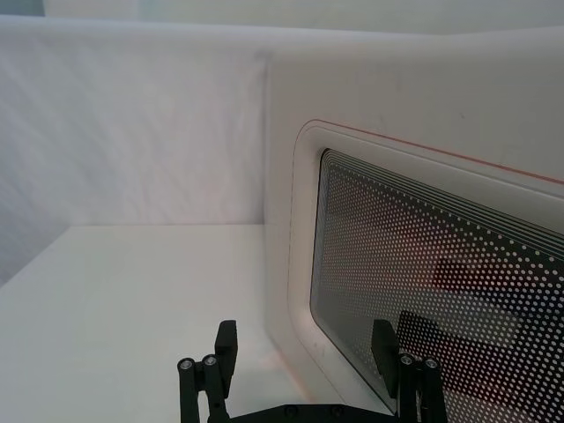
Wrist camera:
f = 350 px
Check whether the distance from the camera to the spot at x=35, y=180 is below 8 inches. no
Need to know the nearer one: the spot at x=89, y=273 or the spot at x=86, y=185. Depth-wise, of the spot at x=89, y=273 and the spot at x=86, y=185, the nearer is the spot at x=89, y=273.
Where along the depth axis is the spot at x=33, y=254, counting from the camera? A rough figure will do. The spot at x=33, y=254 is at a depth of 22 inches.
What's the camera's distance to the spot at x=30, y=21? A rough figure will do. The distance between the lens and the spot at x=30, y=21 is 17 inches.
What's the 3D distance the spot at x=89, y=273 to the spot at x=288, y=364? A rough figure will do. The estimated distance from the spot at x=288, y=364 to the spot at x=89, y=273 is 11 inches.
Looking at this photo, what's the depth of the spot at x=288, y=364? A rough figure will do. The depth of the spot at x=288, y=364 is 12 inches.
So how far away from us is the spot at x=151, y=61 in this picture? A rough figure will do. The spot at x=151, y=61 has a depth from the camera of 18 inches.
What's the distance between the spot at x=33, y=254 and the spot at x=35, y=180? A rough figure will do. As the crow flies, the spot at x=33, y=254 to the spot at x=35, y=180 is 5 inches.
